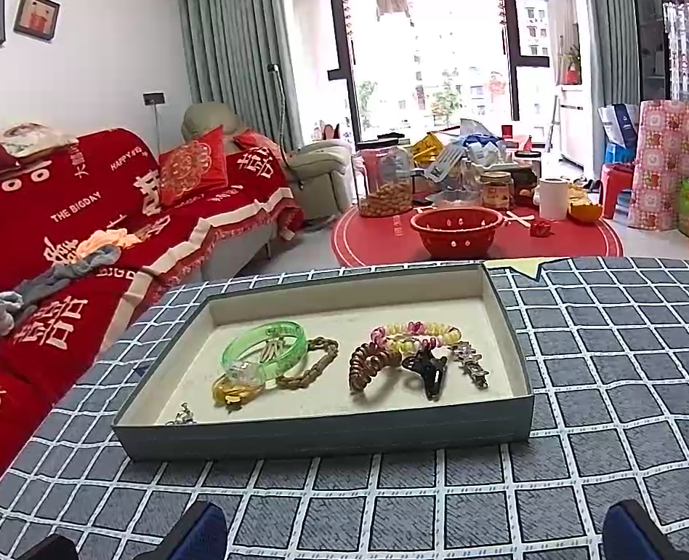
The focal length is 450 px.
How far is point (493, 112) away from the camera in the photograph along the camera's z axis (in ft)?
14.358

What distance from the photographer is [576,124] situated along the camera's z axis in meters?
3.662

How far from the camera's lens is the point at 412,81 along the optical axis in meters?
4.368

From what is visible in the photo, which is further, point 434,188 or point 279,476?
point 434,188

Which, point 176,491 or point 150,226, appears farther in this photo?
point 150,226

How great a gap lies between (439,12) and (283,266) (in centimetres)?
338.3

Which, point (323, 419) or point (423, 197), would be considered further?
point (423, 197)

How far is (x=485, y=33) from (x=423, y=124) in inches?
48.35

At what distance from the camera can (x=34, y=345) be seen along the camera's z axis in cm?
88.5

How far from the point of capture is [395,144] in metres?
1.237

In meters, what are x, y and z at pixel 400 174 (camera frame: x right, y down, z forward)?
(0.156, -0.317, 1.308)

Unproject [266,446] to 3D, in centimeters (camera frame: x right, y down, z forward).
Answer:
(-5.2, 10.4, 27.1)

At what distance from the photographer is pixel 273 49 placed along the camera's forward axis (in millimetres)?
3155

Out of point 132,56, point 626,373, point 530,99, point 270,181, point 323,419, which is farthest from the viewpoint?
point 530,99

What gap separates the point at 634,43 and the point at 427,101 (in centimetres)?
224.5

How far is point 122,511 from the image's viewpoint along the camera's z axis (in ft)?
0.822

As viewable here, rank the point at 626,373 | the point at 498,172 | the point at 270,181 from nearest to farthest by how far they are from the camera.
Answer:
the point at 626,373 < the point at 498,172 < the point at 270,181

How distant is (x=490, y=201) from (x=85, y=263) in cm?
123.3

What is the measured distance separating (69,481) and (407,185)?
3.692ft

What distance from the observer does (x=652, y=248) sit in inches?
75.25

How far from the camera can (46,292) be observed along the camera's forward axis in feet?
3.796

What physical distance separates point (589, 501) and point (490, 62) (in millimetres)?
4832

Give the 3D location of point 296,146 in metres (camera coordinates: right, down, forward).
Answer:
(-0.401, -1.069, 3.453)
